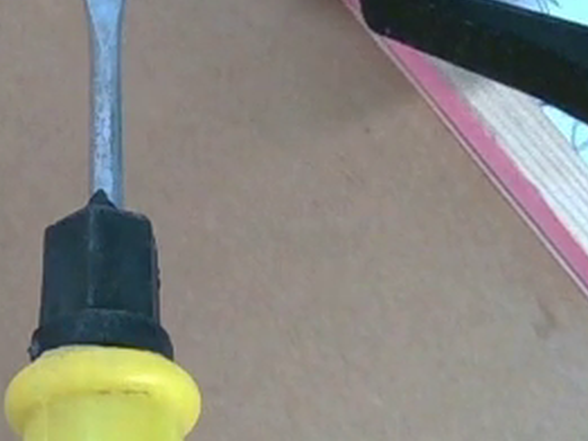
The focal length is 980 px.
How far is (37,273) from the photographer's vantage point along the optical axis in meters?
0.162

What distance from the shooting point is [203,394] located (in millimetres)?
169

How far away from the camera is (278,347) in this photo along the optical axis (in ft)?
0.582

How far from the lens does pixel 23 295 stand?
16.0 cm

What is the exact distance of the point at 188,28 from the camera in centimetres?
18.7

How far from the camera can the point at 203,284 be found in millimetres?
175

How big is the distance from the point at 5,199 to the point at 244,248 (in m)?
0.044

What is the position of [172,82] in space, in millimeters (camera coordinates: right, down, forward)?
(-23, -26, 182)

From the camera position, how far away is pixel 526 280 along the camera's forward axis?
8.02 inches

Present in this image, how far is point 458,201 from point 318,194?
0.098ft

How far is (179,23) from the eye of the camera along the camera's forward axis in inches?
7.34

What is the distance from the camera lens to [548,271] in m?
0.207

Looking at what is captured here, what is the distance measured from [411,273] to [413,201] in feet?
0.047

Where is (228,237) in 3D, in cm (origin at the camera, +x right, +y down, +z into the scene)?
(-1.3, 0.3, 17.9)

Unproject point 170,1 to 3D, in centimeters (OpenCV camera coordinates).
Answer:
(-2.4, -4.2, 18.7)

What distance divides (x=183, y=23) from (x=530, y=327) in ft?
0.292

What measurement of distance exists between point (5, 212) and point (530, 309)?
104 millimetres
